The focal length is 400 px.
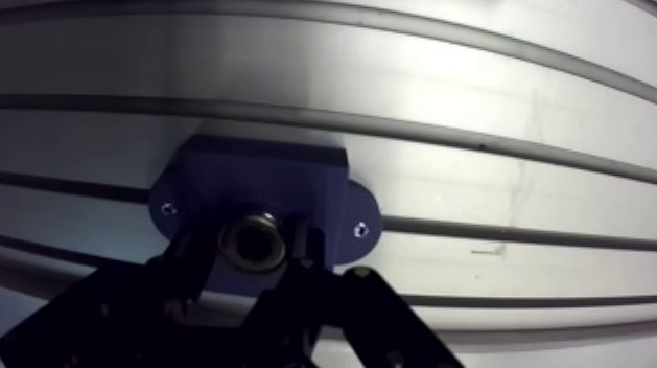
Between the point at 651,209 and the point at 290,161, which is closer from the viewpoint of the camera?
the point at 290,161

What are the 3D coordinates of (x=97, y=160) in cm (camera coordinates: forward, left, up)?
(19.0, 12.4, 1.3)

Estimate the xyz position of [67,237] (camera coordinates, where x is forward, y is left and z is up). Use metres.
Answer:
(0.209, 0.162, -0.033)

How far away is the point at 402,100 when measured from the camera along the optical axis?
0.180 metres

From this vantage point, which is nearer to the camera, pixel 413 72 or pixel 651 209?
pixel 413 72

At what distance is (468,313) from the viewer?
9.17 inches

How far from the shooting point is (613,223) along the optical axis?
20.9cm

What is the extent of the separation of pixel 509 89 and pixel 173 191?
0.172 meters

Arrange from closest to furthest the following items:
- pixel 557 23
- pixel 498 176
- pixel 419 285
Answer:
pixel 557 23 → pixel 498 176 → pixel 419 285

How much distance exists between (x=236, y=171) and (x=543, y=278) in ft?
0.642

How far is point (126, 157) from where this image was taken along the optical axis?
0.623 ft

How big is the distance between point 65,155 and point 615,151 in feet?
1.031

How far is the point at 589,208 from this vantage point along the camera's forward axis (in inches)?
8.04

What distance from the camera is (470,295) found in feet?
0.742

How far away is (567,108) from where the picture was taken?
18.0 cm

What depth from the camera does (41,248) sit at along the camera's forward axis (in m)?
0.215

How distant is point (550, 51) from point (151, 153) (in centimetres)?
21.0

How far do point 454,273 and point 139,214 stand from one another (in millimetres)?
182

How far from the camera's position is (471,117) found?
0.183 meters

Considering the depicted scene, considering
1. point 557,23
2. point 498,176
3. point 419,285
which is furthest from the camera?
point 419,285

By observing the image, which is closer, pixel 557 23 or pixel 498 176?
pixel 557 23

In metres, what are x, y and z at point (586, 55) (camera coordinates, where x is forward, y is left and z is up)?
(0.169, -0.134, 0.067)

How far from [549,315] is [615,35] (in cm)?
18.7
